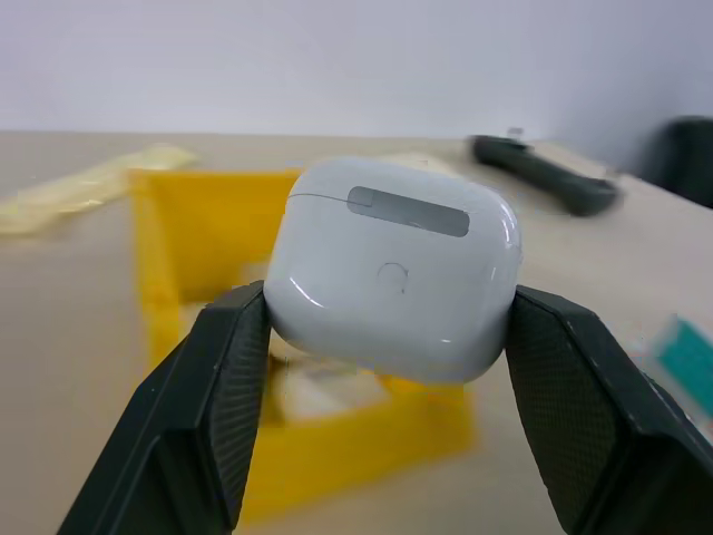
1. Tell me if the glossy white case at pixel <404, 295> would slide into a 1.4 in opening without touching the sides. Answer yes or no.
no
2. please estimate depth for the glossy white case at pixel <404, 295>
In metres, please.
About 0.091 m from the camera.
